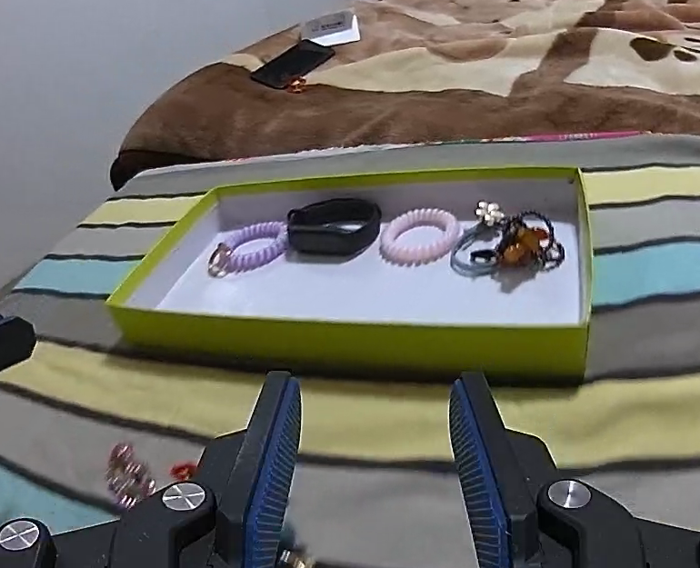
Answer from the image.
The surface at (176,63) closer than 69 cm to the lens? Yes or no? no
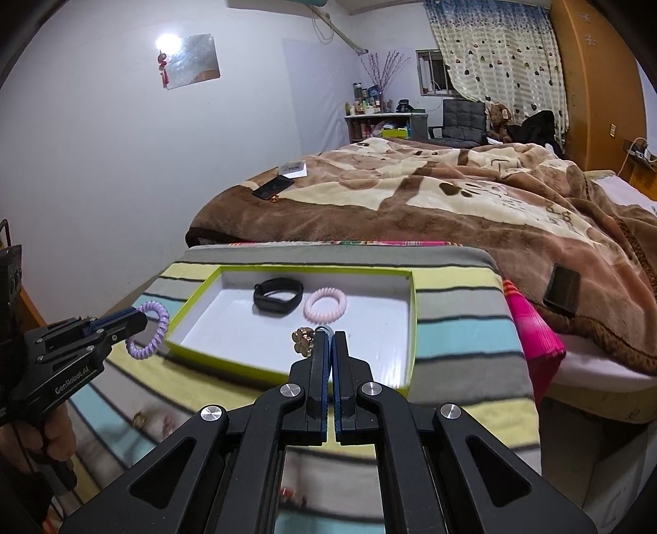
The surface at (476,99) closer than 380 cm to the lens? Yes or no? yes
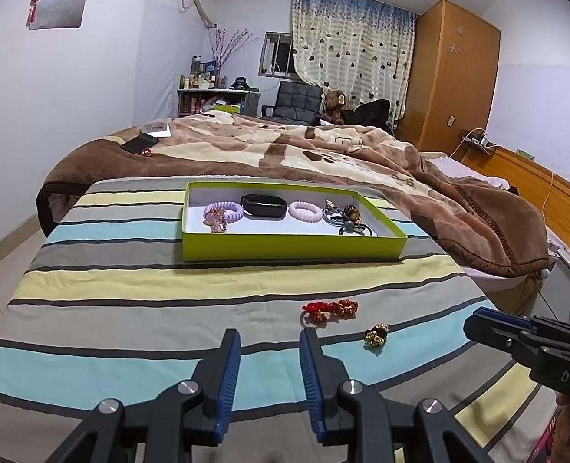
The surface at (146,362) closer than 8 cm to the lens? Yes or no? no
